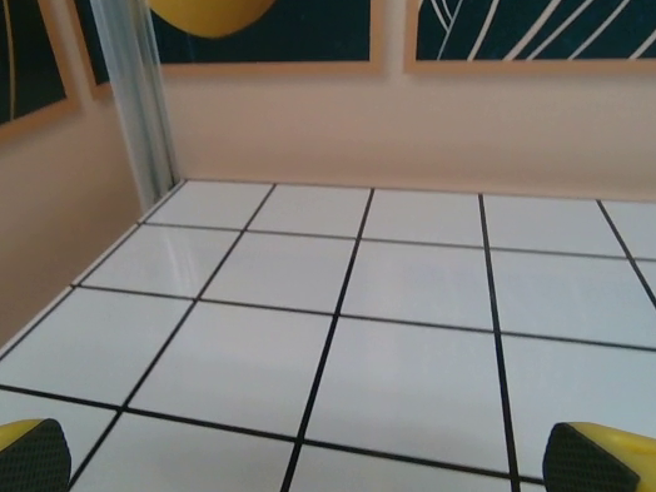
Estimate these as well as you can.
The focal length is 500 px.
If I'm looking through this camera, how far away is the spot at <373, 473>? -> 22.4 centimetres
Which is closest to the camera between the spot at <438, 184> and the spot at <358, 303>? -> the spot at <358, 303>
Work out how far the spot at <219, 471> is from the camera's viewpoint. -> 22.5 centimetres
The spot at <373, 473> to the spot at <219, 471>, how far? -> 7.2 centimetres
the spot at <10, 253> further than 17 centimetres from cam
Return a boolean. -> true
